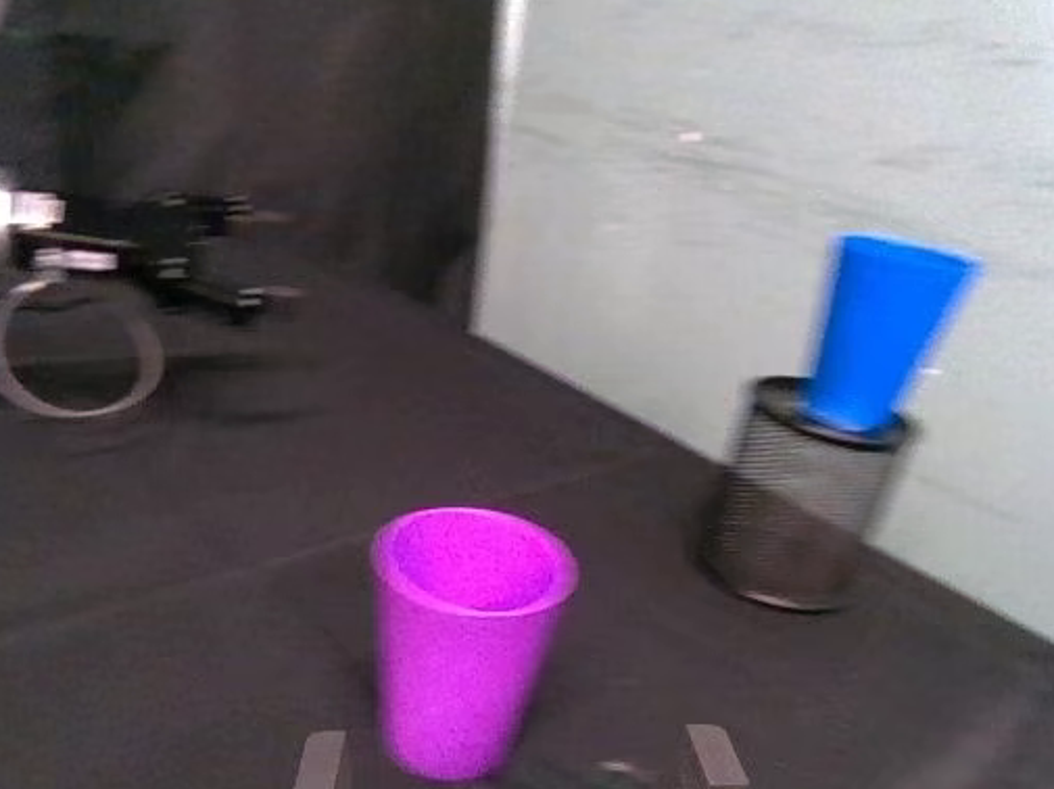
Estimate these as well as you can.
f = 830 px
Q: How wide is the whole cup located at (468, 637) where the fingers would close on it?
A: Somewhere near 5.7 centimeters.
